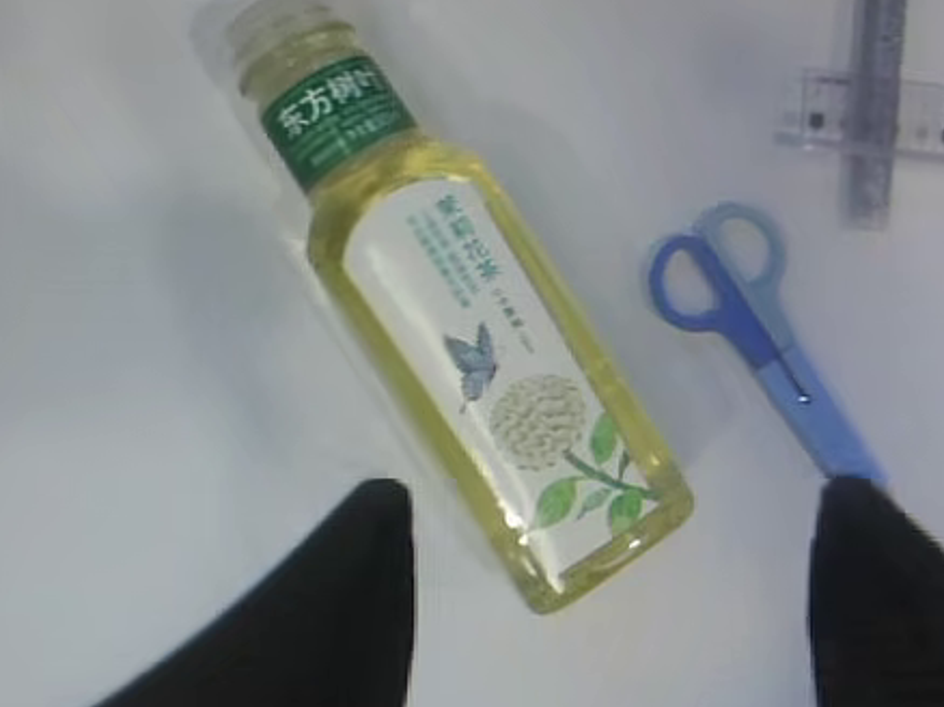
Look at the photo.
Prompt: how far do the fingers have to go forward to get to the yellow-green bottle @ 462,287
Use cm. Reply in plain English.
Response: Depth-wise, along the approach, the yellow-green bottle @ 462,287 lies in front of the fingers by 17.7cm.

Prompt: Sideways adjustment for the yellow-green bottle @ 462,287, in cm? Reply in plain English.
Response: The lateral shift required before the jaws line up with the yellow-green bottle @ 462,287 is 4.2cm left.

